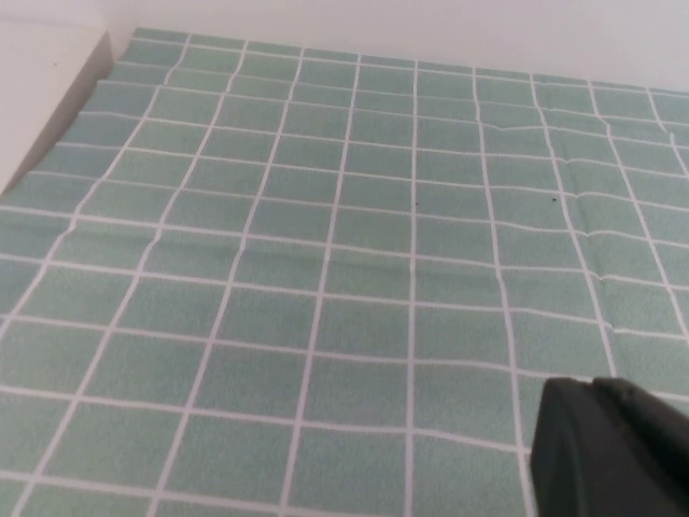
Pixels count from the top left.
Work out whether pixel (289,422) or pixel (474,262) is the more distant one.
pixel (474,262)
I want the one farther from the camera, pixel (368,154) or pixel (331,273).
pixel (368,154)
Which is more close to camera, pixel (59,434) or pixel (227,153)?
pixel (59,434)
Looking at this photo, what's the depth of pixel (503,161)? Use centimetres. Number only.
52.3
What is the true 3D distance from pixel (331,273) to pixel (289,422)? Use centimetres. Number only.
11.4
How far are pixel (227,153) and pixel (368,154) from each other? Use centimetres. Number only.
11.1
